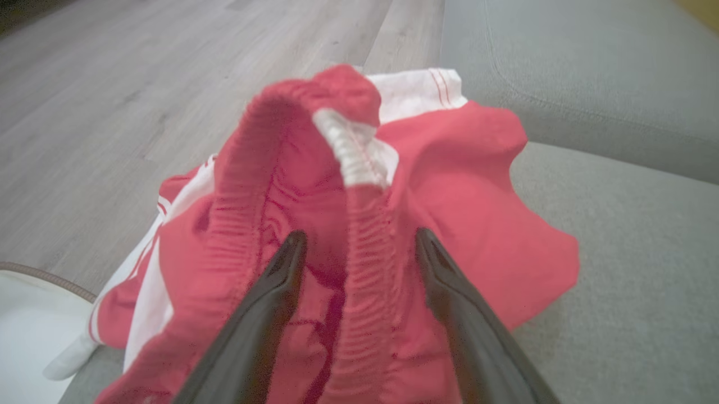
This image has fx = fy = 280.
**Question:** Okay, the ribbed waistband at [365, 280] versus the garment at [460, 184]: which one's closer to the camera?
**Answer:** The ribbed waistband.

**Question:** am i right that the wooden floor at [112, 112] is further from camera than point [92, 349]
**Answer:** Yep.

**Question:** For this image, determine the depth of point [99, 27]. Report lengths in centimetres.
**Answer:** 113.0 cm.

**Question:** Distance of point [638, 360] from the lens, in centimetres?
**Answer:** 13.5 cm.

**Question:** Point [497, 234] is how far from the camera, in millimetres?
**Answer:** 118 mm.

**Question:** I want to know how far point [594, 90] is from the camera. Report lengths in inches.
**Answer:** 13.8 in.

